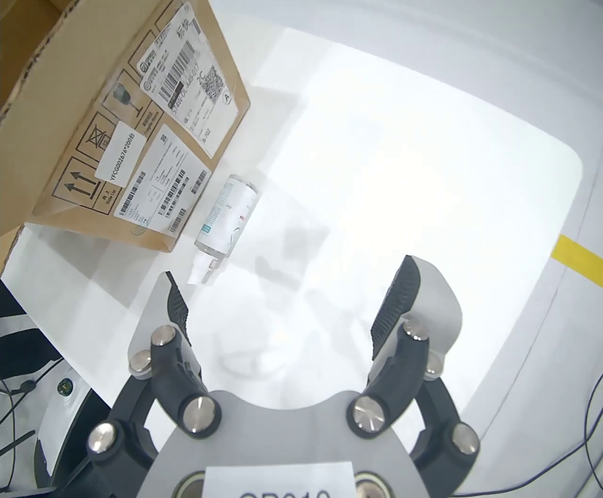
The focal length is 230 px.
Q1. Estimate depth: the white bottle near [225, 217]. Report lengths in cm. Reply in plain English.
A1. The range from the camera to the white bottle near [225, 217] is 26.7 centimeters.

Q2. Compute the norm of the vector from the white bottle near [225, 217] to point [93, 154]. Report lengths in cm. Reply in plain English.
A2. The Euclidean distance from the white bottle near [225, 217] to point [93, 154] measures 12.9 centimeters.

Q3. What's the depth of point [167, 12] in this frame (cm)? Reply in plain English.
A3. The camera sees point [167, 12] at a depth of 15.9 centimeters.

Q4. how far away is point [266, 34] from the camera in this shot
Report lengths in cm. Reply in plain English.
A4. Looking through the camera, point [266, 34] is about 33.7 centimeters away.

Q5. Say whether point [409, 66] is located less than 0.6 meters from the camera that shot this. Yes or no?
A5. Yes.

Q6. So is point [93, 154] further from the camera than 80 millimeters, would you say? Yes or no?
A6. Yes.

